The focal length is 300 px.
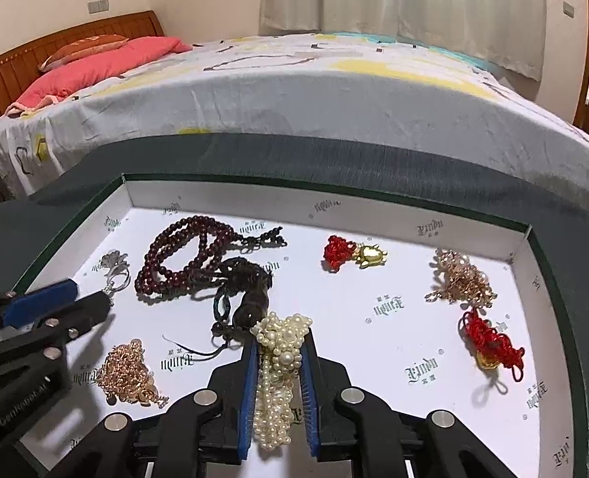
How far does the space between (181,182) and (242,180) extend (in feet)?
0.170

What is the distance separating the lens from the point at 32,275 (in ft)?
0.469

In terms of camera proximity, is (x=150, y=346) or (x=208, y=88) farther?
(x=208, y=88)

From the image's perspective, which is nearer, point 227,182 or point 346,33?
point 227,182

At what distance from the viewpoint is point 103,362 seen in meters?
0.129

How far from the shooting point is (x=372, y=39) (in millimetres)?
1319

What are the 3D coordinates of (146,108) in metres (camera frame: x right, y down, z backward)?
(-0.258, -0.242, -0.444)

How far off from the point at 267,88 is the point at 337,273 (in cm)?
31.5

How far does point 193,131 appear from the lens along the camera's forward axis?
1.405 feet

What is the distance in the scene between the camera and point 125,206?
232mm

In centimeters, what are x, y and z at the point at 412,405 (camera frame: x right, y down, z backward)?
(5.7, 7.6, -11.4)

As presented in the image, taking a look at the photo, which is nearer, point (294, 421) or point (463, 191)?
point (294, 421)

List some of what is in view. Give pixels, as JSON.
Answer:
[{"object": "bundled pearl necklace", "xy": [278, 378]}]

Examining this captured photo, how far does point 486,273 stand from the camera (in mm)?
172

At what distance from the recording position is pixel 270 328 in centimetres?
11.5

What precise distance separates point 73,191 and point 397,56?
31.38 inches

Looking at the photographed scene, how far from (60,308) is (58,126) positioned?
69.6 cm

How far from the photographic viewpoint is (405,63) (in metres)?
0.499
